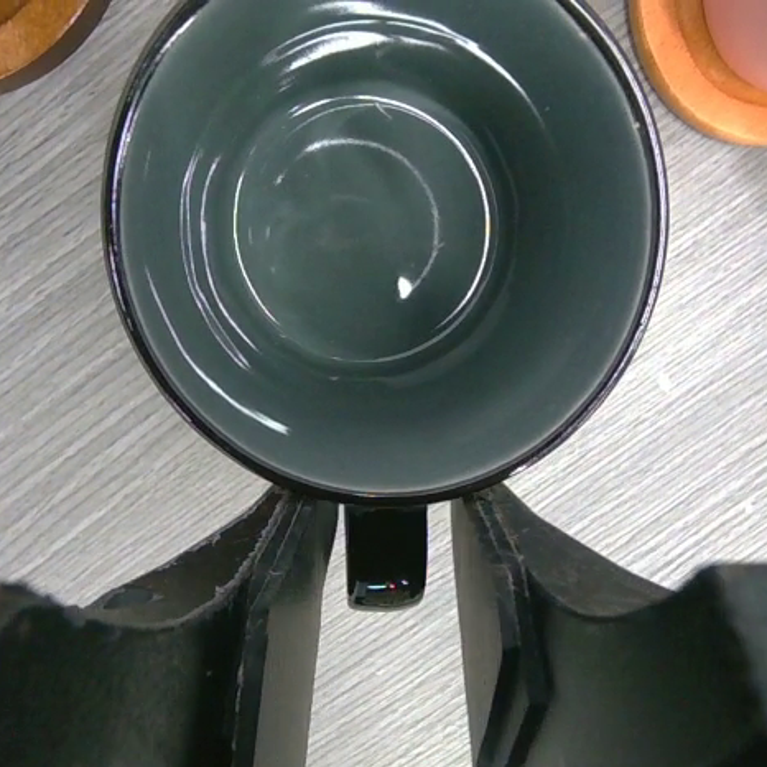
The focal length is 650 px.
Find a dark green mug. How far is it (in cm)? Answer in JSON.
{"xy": [385, 223], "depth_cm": 12.9}
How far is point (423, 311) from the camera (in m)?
0.133
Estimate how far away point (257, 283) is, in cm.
12.5
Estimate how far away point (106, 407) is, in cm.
19.6
